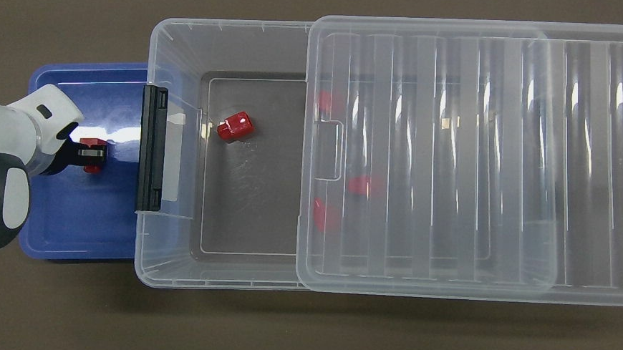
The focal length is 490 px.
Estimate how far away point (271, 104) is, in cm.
87.3
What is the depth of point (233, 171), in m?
0.85
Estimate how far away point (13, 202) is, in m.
0.56
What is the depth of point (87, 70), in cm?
84.9
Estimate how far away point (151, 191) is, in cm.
68.4
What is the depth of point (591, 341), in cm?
82.1
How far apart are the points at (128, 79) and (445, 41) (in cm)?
54.7
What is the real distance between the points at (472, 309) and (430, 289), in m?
0.22
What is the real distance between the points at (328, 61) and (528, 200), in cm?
34.3
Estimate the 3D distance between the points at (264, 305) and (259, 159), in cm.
25.0
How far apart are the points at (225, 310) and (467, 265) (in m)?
0.42
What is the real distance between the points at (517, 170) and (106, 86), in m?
0.70
